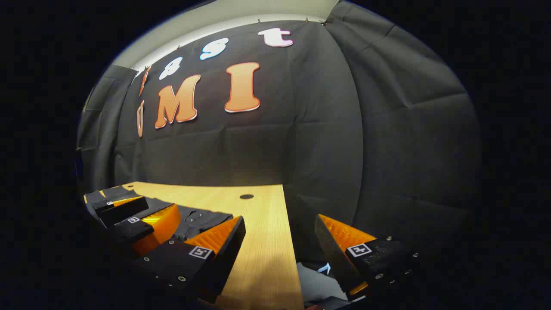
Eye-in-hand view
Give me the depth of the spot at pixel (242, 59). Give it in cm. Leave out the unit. 53.2
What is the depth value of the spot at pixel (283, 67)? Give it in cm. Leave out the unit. 54.7
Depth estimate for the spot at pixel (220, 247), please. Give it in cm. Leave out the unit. 7.8
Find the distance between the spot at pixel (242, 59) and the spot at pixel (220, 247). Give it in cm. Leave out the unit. 81.9
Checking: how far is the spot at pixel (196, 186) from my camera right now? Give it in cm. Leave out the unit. 64.5
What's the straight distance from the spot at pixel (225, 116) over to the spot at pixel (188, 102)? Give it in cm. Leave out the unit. 25.6
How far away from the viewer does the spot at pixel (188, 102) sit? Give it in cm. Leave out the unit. 56.3
